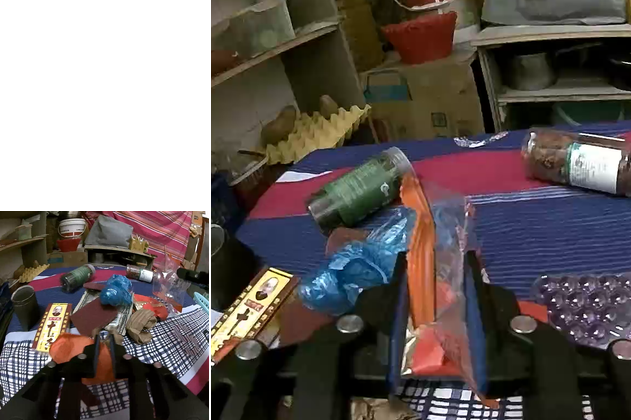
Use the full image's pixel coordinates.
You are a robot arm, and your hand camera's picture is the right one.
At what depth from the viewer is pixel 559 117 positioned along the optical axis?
3.375ft

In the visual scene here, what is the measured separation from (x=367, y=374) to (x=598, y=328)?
20.2cm

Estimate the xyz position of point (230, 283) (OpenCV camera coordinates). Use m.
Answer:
(-0.209, 0.085, 0.321)

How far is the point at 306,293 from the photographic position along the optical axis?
230 millimetres

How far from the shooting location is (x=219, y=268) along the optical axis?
307 mm

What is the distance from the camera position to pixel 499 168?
40.5 centimetres

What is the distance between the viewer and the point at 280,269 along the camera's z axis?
1.201ft

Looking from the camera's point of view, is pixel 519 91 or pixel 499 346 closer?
pixel 499 346

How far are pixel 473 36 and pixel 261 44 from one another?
709 mm

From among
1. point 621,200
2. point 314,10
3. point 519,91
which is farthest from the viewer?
point 519,91

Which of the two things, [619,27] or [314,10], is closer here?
[619,27]

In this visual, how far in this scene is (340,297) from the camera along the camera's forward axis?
228 millimetres

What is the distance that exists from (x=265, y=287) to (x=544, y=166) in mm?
322

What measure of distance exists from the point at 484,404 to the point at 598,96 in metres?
0.958

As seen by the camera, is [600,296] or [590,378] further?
[600,296]

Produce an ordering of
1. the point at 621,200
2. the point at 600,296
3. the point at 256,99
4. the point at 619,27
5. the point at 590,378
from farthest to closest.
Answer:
the point at 256,99 → the point at 619,27 → the point at 621,200 → the point at 600,296 → the point at 590,378

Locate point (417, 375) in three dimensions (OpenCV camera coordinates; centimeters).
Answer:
(-0.3, 10.8, 20.1)

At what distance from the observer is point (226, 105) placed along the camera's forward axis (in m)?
0.798

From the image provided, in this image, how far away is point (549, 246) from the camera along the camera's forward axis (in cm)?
29.0

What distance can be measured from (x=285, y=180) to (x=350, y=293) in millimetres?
351

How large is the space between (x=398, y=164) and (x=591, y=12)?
0.802 meters

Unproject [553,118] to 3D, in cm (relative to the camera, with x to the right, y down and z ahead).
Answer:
(45.2, -30.4, 105.5)

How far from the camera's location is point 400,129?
992 millimetres
